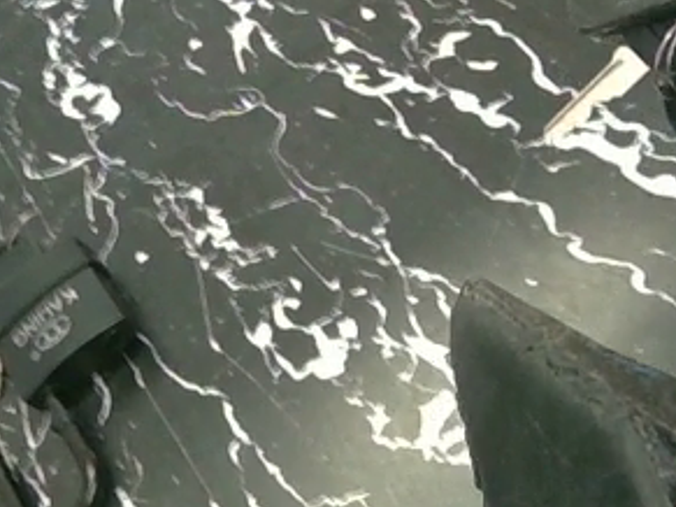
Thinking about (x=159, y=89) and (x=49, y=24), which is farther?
(x=49, y=24)

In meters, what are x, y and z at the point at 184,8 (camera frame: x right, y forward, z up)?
(-0.082, 0.473, 0.131)

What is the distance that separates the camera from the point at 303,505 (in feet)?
1.028

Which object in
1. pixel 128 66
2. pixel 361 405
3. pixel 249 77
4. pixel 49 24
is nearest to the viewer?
pixel 361 405

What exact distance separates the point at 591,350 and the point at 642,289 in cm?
21.5

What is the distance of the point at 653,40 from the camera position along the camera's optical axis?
21.0cm

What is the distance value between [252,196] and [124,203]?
65 mm

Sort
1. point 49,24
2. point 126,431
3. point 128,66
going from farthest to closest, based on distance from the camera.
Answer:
point 49,24
point 128,66
point 126,431

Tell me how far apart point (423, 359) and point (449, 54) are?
14.2 centimetres

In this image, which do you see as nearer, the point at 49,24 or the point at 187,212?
the point at 187,212

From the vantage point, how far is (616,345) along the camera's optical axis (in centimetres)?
31.1

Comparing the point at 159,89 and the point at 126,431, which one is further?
the point at 159,89

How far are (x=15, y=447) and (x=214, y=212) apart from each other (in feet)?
0.417

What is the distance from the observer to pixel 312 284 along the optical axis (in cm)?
35.8

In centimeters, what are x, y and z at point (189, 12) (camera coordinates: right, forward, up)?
(-7.8, 46.9, 12.7)

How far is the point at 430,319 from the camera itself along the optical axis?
33.5cm

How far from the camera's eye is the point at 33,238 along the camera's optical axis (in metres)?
0.386

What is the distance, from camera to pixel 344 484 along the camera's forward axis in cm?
31.3

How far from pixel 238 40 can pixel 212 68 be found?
0.020m

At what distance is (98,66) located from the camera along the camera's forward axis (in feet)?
1.544

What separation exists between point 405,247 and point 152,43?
7.79 inches

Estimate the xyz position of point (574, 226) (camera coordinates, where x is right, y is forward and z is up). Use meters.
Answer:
(0.083, 0.338, 0.010)

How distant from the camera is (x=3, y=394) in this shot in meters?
0.375
